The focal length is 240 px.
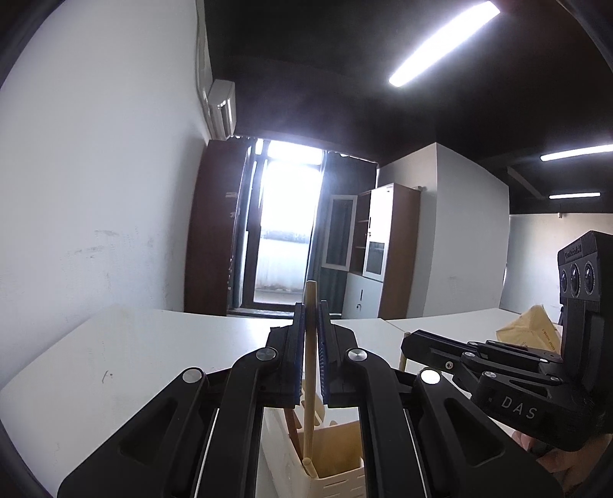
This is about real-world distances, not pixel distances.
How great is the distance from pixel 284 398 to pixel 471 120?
2.990 m

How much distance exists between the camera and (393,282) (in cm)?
226.1

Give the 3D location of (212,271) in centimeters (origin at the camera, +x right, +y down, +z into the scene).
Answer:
(-88.3, 14.9, 198.4)

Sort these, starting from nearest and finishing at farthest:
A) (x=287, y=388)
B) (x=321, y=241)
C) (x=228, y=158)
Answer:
1. (x=287, y=388)
2. (x=228, y=158)
3. (x=321, y=241)

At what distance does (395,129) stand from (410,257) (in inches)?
62.47

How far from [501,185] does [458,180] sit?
3.362 feet

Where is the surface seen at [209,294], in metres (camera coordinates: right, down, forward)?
(-0.919, 0.364, 1.993)

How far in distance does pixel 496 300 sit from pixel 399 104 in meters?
2.757

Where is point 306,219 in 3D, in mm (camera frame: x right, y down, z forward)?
(-55, -481, 3219)

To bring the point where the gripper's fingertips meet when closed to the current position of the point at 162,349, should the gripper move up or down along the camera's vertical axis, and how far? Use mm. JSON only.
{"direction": "down", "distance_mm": 205}

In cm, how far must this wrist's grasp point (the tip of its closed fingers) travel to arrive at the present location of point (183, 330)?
65.0

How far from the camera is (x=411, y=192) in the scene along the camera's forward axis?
225.5cm

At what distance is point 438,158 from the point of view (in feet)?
6.698

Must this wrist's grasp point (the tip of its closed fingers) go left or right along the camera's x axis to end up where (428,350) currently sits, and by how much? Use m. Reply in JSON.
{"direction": "right", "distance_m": 0.072}

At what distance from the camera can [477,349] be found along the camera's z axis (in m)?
0.127

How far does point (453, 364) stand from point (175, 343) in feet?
2.072

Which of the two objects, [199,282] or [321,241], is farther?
[321,241]

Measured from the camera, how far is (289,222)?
3180 millimetres

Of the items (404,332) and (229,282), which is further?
(229,282)

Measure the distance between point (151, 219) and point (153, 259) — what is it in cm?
23.7

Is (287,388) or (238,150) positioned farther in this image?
(238,150)

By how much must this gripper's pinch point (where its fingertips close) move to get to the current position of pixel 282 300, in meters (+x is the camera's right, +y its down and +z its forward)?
(-0.392, 0.608, 3.104)

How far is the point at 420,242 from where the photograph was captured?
2257mm

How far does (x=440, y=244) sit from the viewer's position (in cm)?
209.1

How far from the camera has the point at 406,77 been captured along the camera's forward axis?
124.6cm

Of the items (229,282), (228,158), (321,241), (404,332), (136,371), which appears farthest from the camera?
(321,241)

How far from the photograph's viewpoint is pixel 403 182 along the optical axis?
8.479ft
